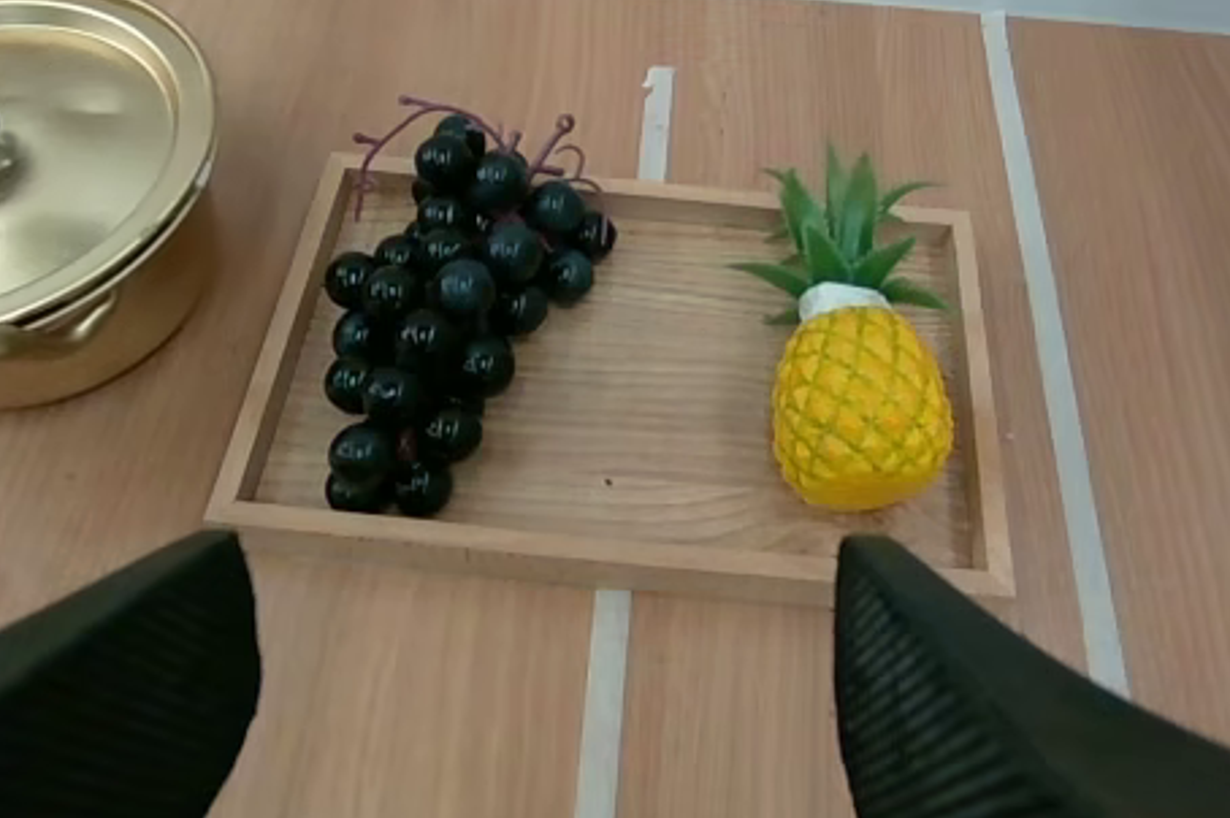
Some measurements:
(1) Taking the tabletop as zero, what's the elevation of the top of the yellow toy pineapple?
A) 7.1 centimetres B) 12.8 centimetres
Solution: A)
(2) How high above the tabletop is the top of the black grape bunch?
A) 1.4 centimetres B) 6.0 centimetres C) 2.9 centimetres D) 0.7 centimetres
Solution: B)
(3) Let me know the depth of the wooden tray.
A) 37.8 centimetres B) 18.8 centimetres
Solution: A)
